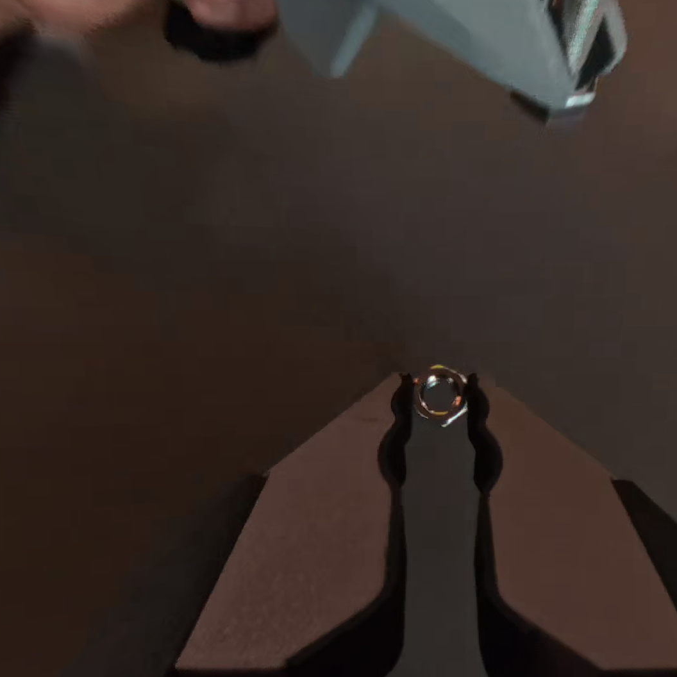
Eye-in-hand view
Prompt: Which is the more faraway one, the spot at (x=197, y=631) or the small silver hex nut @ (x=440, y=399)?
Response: The small silver hex nut @ (x=440, y=399).

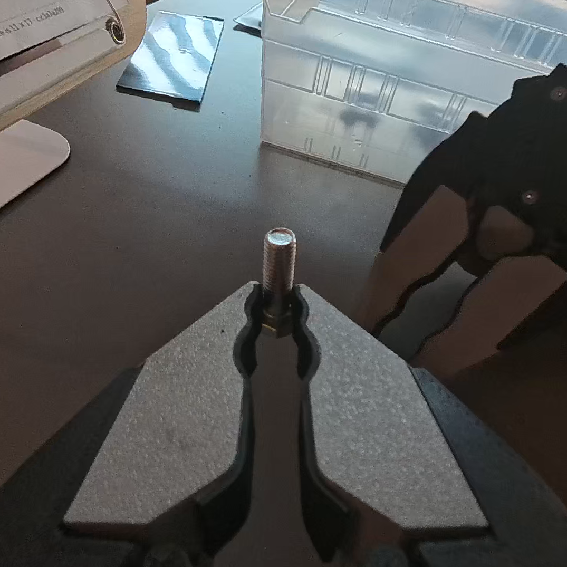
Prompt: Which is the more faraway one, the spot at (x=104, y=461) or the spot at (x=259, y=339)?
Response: The spot at (x=259, y=339).

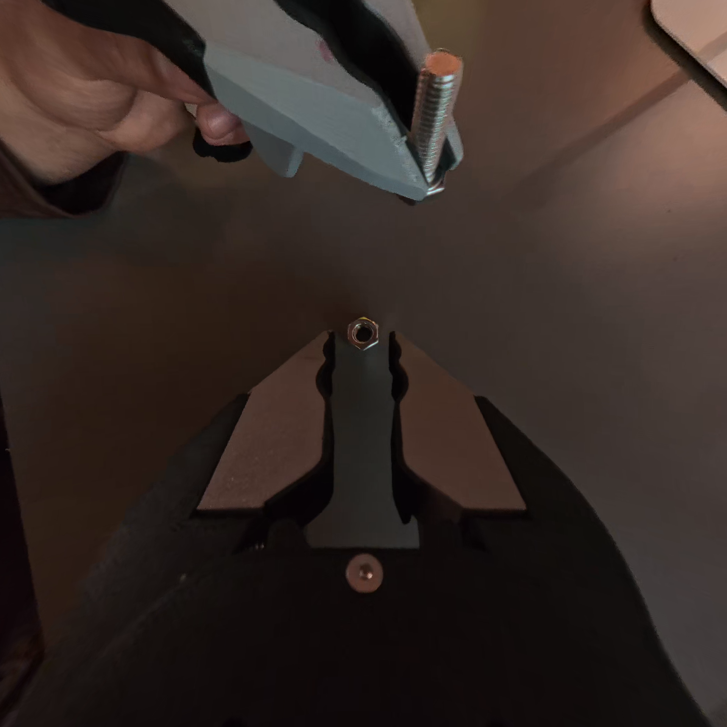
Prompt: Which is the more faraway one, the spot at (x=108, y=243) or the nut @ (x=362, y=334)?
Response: The spot at (x=108, y=243).

